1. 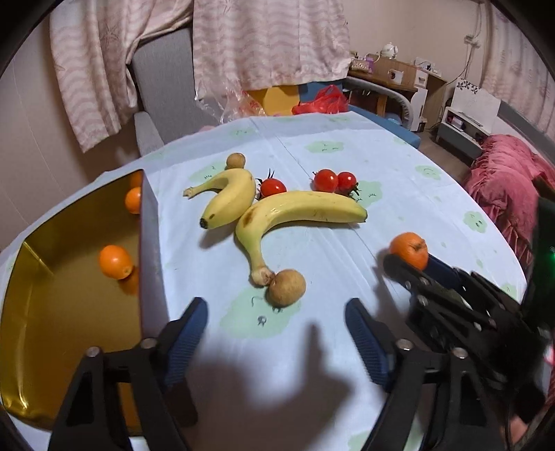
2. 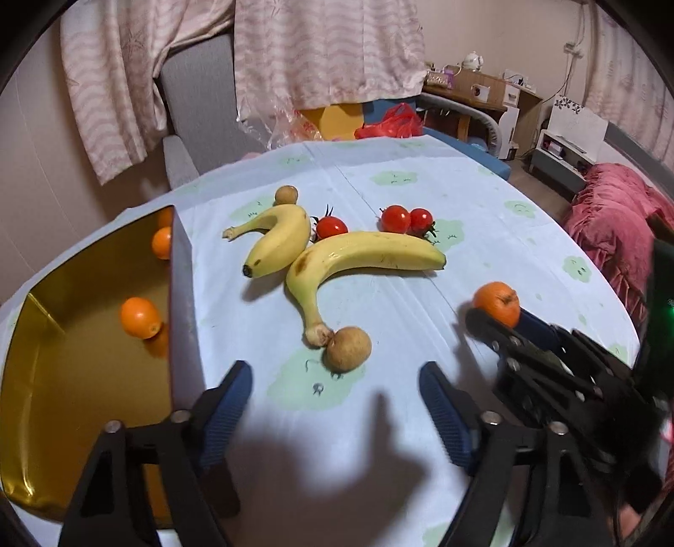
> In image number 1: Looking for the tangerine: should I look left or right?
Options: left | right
right
